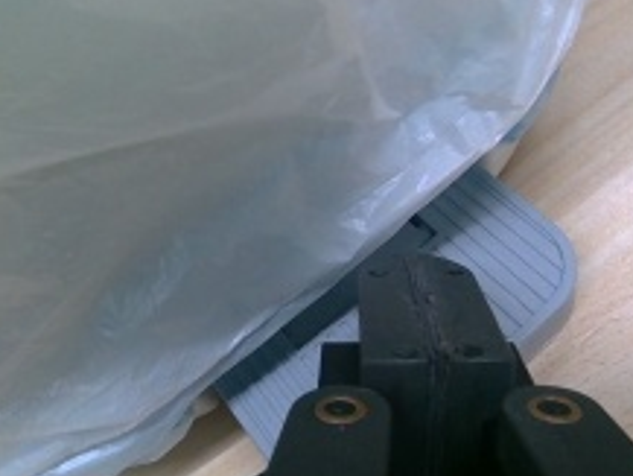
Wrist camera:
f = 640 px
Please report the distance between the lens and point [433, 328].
7.8 cm

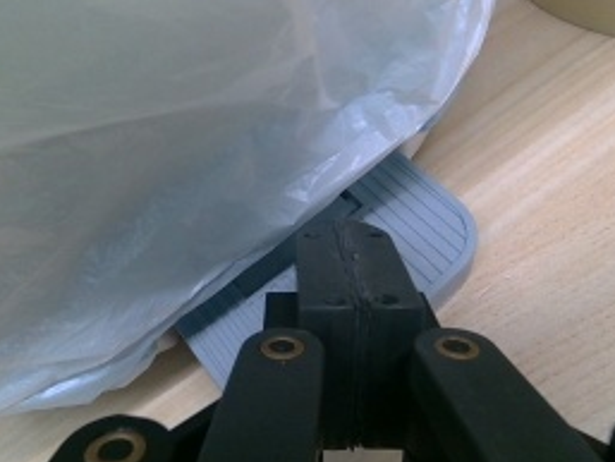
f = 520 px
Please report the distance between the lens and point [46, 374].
9.7 cm

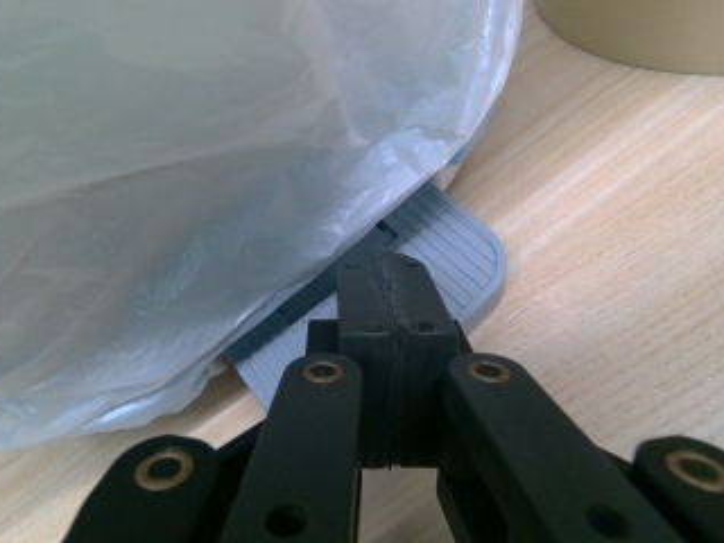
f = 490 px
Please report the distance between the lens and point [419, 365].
7.0 cm

